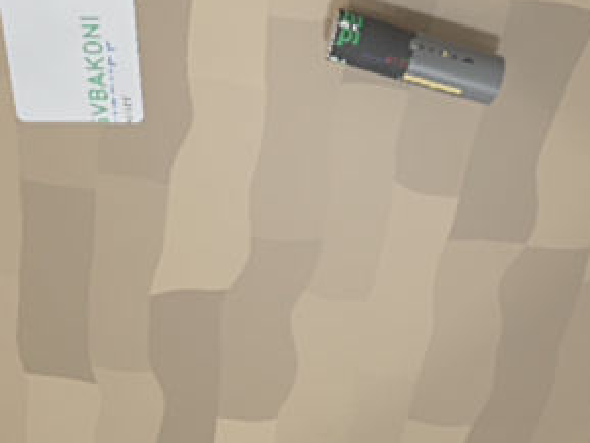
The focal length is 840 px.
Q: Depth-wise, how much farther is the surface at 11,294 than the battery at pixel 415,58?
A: Roughly 8.9 cm
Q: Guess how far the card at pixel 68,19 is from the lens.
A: Roughly 34.0 cm
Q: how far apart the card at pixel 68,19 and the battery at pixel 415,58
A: Roughly 14.2 cm
